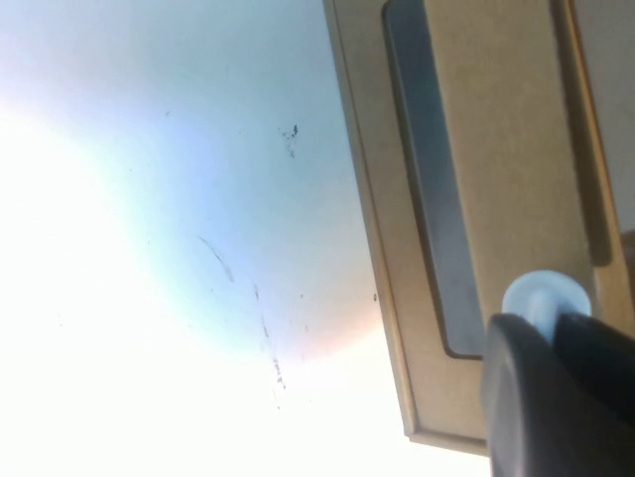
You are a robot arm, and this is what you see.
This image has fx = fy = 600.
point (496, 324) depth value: 11.5 cm
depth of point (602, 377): 8.5 cm
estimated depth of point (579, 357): 9.3 cm
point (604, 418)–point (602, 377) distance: 2.2 cm
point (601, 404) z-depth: 7.1 cm
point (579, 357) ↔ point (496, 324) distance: 2.3 cm
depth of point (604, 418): 6.5 cm
